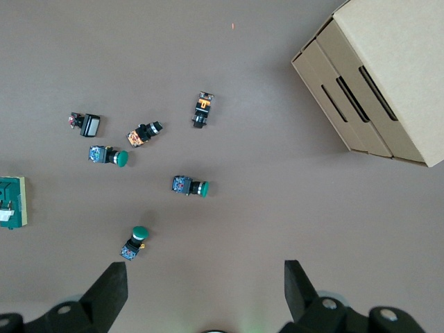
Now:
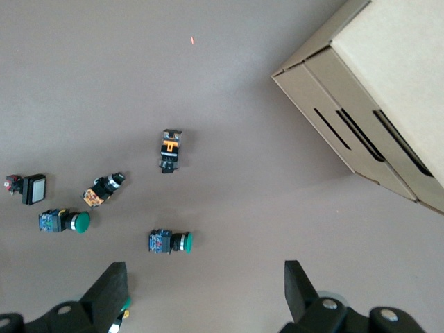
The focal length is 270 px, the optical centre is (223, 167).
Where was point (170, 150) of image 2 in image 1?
[203, 107]
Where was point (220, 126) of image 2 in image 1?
[245, 96]
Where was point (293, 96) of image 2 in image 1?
[306, 78]
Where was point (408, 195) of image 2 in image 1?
[386, 153]
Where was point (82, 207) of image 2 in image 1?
[124, 148]
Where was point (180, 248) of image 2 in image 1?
[198, 192]
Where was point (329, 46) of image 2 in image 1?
[332, 18]
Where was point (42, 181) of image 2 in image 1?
[97, 120]
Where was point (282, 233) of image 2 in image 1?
[283, 194]
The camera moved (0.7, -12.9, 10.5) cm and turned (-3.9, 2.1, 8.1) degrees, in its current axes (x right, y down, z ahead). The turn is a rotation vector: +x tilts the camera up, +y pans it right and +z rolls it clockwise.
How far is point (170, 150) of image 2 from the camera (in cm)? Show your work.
Match in image 1: (203, 107)
Lens distortion: small
Without the rotation = (203, 107) rotated by (3.9, -2.1, -8.1) degrees = (183, 91)
Parallax in y = 91 - 150 = -59 px
Pixels from centre = 91 - 167 = -76 px
Depth = (focal length × move down - pixels from centre × move ahead) / parallax = (270 × (-12.9) - (-76) × 10.5) / (-59) = (-3483 - (-798)) / (-59) = -2685 / (-59) = 45.5 cm
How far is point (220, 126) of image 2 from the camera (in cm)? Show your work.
Match in image 1: (245, 96)
Lens distortion: small
Without the rotation = (245, 96) rotated by (3.9, -2.1, -8.1) degrees = (224, 74)
Parallax in y = 74 - 126 = -52 px
Pixels from centre = 74 - 167 = -93 px
Depth = (focal length × move down - pixels from centre × move ahead) / parallax = (270 × (-12.9) - (-93) × 10.5) / (-52) = (-3483 - (-976.5)) / (-52) = -2506.5 / (-52) = 48.2 cm
